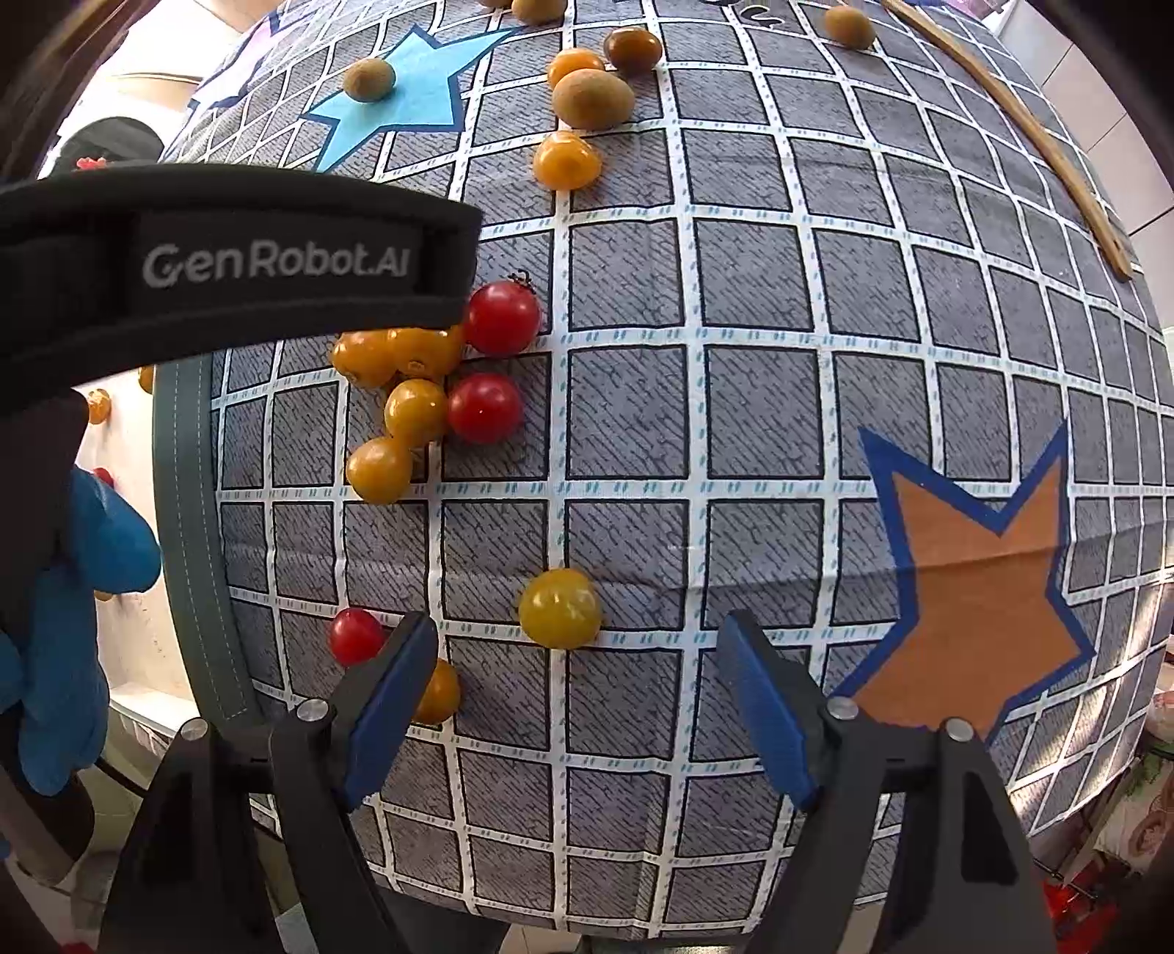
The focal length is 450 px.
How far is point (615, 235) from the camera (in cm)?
12.2
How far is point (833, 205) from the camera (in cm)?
10.8
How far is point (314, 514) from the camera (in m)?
0.145
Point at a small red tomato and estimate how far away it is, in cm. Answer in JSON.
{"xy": [354, 635], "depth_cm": 12.8}
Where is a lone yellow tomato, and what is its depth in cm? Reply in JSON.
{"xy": [560, 607], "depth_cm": 11.2}
